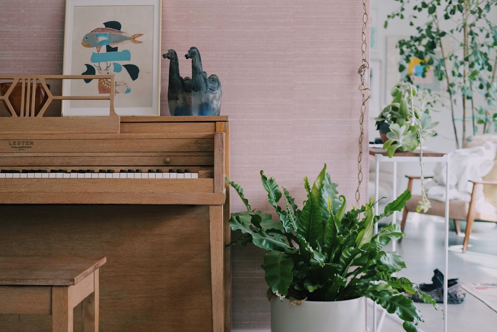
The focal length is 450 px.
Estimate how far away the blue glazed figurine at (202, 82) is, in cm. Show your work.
Opposite edges: (195, 46), (203, 115)
Real size ≈ 29.4 cm
Size in the image = √((203 - 195)² + (115 - 46)²) = 69 px
Distance = focal length × real size / size in the image = 450 × 29.4 / 69 = 191.7 cm
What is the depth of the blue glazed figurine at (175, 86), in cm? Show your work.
Opposite edges: (174, 50), (181, 115)
Real size ≈ 28.4 cm
Size in the image = √((181 - 174)² + (115 - 50)²) = 65 px
Distance = focal length × real size / size in the image = 450 × 28.4 / 65 = 196.6 cm
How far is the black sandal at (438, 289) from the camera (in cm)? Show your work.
Opposite edges: (411, 295), (465, 297)
Real size ≈ 32.7 cm
Size in the image = √((465 - 411)² + (297 - 295)²) = 54 px
Distance = focal length × real size / size in the image = 450 × 32.7 / 54 = 272.5 cm
